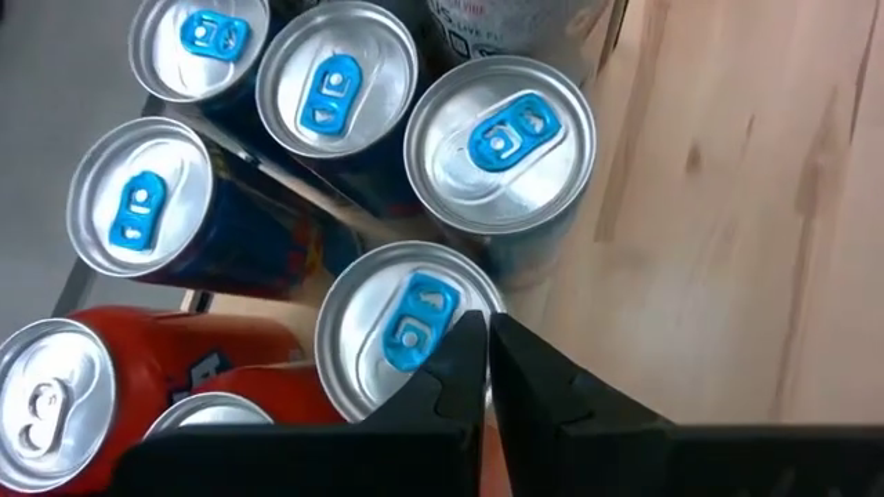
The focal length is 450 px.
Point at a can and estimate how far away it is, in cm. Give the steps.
Position in the image: (502, 126)
Opposite edges: (409, 125), (579, 200)
Apparent size = √((579 - 409)² + (200 - 125)²) = 186 px
Physical size ≈ 5.0 cm
Distance = focal length × physical size / apparent size = 450 × 5.0 / 186 = 12.1 cm
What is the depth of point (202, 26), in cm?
14.4
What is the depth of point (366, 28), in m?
0.13
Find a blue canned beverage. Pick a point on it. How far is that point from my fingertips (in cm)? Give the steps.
Where the fingertips would meet: at (487, 331), depth ≈ 11.0 cm
Blue canned beverage: at (339, 75), depth ≈ 13.2 cm
Forward = object depth - fingertip depth = 13.2 - 11.0 = 2.2 cm
Right of the fingertips ≈ -4.2 cm
Down from the fingertips ≈ -7.2 cm
Straight-line distance = √(forward² + right² + down²) = √(2.2² + (-4.2)² + (-7.2)²) = 8.6 cm
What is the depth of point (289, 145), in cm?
12.9
